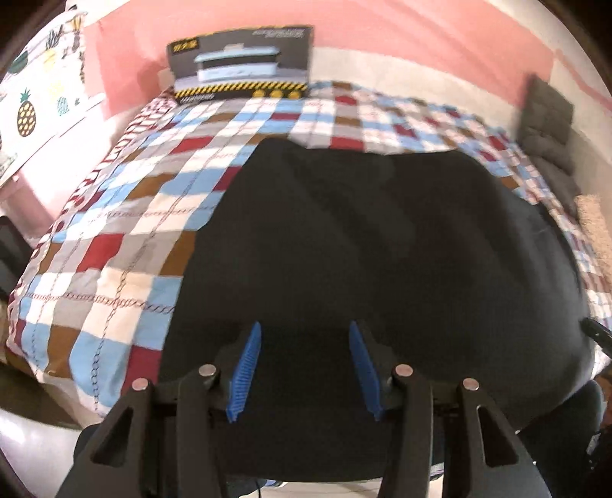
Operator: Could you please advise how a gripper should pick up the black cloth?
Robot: Gently pinch an edge or fold.
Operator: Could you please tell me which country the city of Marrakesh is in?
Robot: Morocco
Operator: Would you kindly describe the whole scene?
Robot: A large piece of black fabric lies spread over a colourful patchwork-style bedspread. A box with a product picture and a yellow-and-black striped edge stands at the far side, in front of a pink and white background. Gripper fingers with blue tips are visible at the bottom of the view.
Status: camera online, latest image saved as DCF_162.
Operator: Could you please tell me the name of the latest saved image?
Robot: DCF_162
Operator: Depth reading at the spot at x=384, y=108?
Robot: About 57.0 centimeters.
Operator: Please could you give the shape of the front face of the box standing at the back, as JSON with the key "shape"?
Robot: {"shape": "rectangular"}
